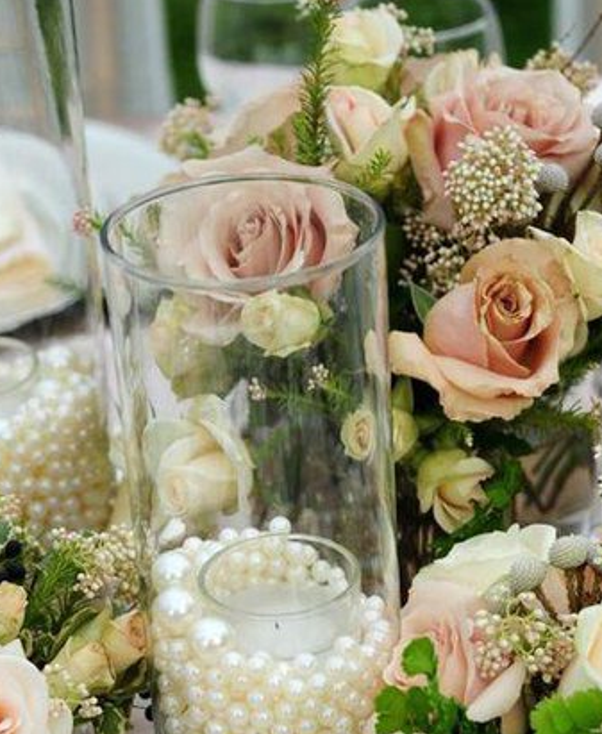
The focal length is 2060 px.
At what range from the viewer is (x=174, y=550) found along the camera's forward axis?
926 millimetres

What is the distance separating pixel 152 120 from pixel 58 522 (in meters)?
0.81

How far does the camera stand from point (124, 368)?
3.04ft

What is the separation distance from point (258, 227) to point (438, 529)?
229 millimetres

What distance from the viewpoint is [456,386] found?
3.36 feet

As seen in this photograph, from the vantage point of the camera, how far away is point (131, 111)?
2.50 metres

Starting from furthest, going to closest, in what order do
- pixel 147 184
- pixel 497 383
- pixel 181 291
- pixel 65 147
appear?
pixel 147 184, pixel 65 147, pixel 497 383, pixel 181 291

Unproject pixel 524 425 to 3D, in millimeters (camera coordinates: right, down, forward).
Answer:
(117, 31, 1084)

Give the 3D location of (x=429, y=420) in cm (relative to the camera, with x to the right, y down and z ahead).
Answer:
(7, 3, 106)

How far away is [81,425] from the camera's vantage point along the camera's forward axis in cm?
120

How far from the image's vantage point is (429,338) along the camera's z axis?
104cm

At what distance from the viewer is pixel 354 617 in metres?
0.92

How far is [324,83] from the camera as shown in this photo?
1.08m

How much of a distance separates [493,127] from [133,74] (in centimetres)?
150

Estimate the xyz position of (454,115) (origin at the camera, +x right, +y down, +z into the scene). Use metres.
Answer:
(0.08, -0.13, 1.06)

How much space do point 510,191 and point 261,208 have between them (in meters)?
0.15

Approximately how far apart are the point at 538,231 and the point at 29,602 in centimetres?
32

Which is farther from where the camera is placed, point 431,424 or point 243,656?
point 431,424

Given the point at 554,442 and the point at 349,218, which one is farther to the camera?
the point at 554,442

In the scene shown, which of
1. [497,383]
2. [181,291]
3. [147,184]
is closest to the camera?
[181,291]

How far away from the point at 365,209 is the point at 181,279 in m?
0.09

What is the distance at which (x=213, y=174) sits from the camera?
3.29 feet

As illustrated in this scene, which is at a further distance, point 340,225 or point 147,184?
point 147,184
